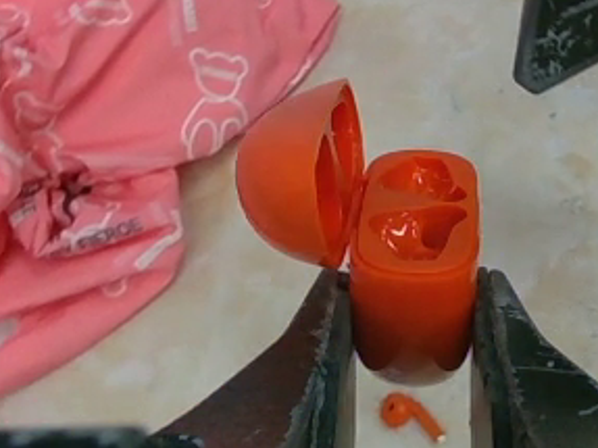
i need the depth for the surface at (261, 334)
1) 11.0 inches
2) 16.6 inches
2) 16.6 inches
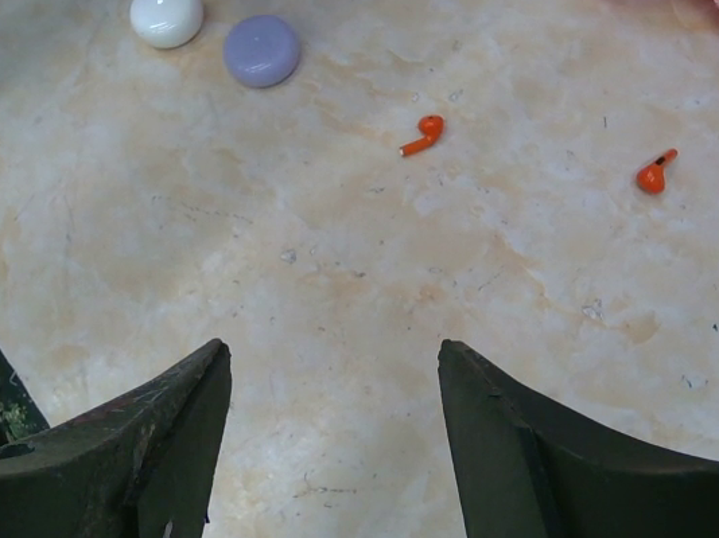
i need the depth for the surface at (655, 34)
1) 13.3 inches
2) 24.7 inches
1) 13.3 inches
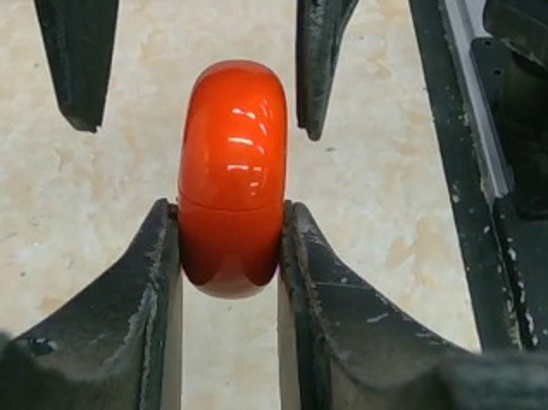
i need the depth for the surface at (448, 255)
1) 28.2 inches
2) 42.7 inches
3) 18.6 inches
3) 18.6 inches
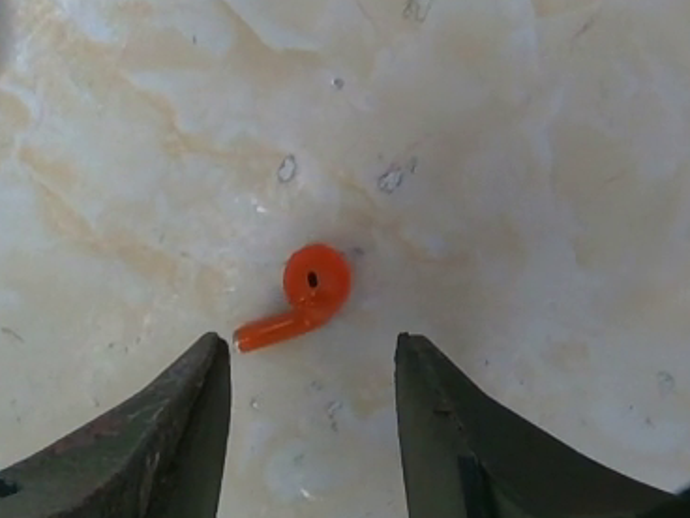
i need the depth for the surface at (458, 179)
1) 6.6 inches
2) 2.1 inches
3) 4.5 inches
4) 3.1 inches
1) 6.6 inches
